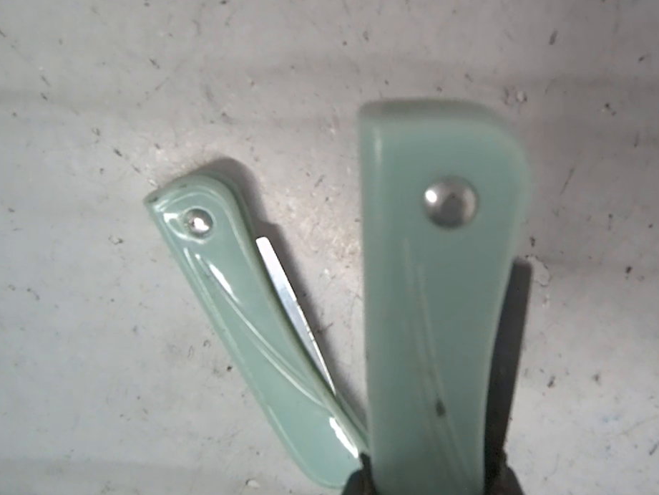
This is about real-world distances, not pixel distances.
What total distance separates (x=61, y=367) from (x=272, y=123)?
0.331 ft

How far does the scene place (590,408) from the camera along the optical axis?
130mm

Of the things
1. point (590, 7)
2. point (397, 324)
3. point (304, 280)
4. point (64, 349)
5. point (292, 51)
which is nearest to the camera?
point (397, 324)

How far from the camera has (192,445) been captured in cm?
17.0

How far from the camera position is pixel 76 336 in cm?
16.3

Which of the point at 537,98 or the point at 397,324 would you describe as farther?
the point at 537,98

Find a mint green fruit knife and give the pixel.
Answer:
(433, 314)

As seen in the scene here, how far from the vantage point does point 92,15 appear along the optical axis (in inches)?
4.89

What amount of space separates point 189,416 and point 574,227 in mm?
128

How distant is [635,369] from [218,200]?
0.120 meters

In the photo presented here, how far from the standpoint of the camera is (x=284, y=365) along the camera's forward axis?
13.8 cm

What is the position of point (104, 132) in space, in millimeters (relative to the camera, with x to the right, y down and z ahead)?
(-54, -27, 135)

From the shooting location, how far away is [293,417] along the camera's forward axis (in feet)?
0.470

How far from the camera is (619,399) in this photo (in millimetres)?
127

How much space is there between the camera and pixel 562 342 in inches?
4.91

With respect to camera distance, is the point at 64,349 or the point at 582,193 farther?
the point at 64,349

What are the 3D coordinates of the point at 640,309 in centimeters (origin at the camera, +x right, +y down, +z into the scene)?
(8.3, 1.6, 11.6)

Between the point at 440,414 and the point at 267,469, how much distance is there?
0.105m
